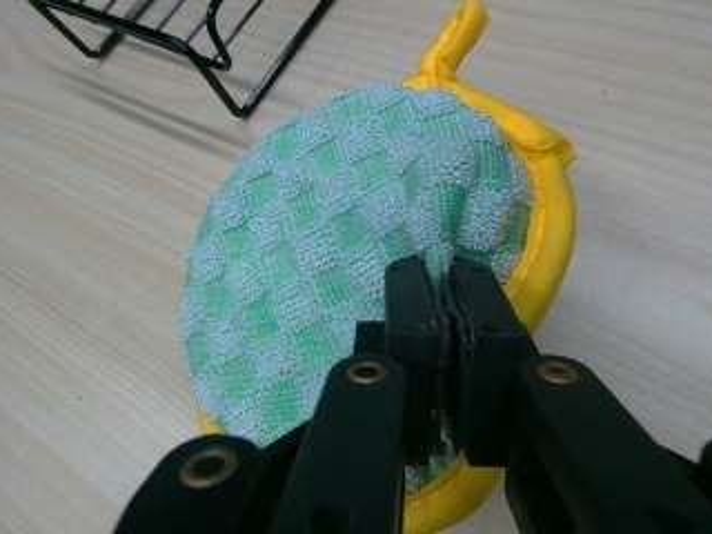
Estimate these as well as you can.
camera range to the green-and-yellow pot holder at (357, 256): 11.9 cm
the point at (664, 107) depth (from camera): 17.1 cm
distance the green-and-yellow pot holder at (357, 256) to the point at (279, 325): 2.7 cm
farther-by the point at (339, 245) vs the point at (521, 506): 5.4 cm
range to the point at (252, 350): 12.8 cm
